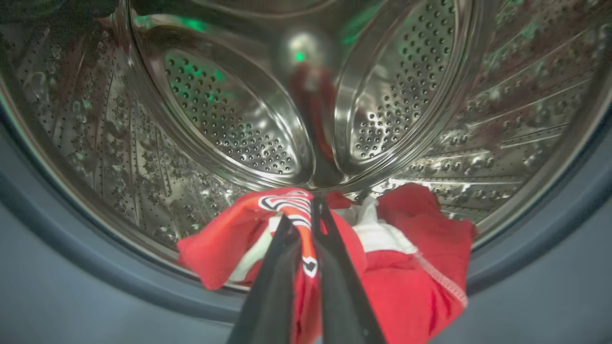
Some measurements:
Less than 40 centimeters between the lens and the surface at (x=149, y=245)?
yes
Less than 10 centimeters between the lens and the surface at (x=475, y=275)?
no
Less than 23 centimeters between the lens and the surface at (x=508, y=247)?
yes
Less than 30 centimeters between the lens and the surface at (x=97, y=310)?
yes
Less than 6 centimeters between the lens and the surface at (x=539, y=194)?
no
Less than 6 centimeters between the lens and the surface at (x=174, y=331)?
no
